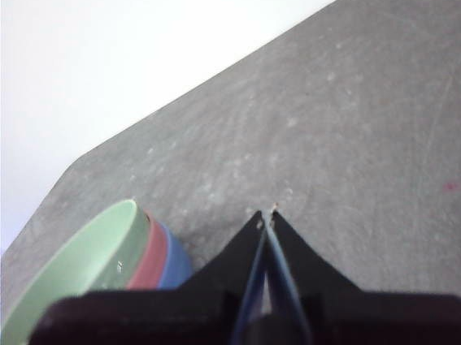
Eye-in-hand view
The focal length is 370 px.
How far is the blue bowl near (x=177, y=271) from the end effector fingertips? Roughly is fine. about 0.21 meters
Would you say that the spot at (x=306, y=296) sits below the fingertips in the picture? yes
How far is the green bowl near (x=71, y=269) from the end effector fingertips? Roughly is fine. about 0.32 meters
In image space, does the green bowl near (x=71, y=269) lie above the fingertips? no
